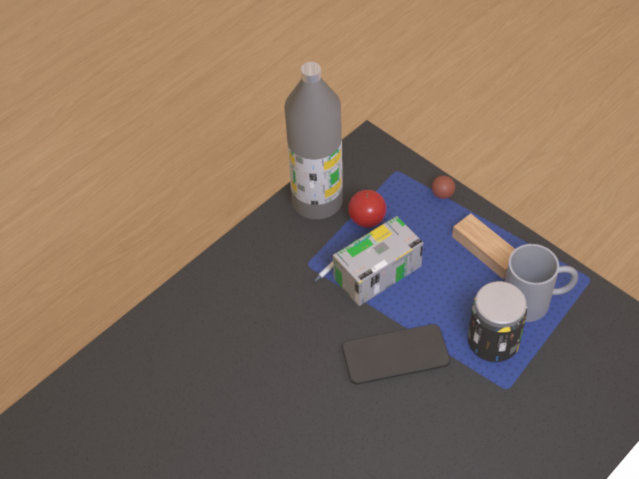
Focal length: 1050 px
Checking: how far is the ball located at (443, 187) from my camera right now? No need to be exact. Reply in plain English. In camera coordinates, the ball located at (443, 187) has a depth of 1.8 m.
What distance is the block located at (483, 243) from the camera at? No need to be exact. Reply in plain English. The distance from the camera to the block located at (483, 243) is 1.7 m.
Is the gap between the camera and the point at (77, 347) smaller than 4 m? Yes
Check: the point at (370, 275) nearer than 1 m to camera? No
Which one is less deep in the scene, the point at (275, 179) or the bottle located at (314, 145)? Reply in plain English. Comparing the point at (275, 179) and the bottle located at (314, 145), the smaller distance from the camera belongs to the bottle located at (314, 145).
What depth would a depth sensor at the camera report for the phone located at (395, 354)? No need to be exact. Reply in plain English. From the lens, the phone located at (395, 354) is about 1.6 m away.
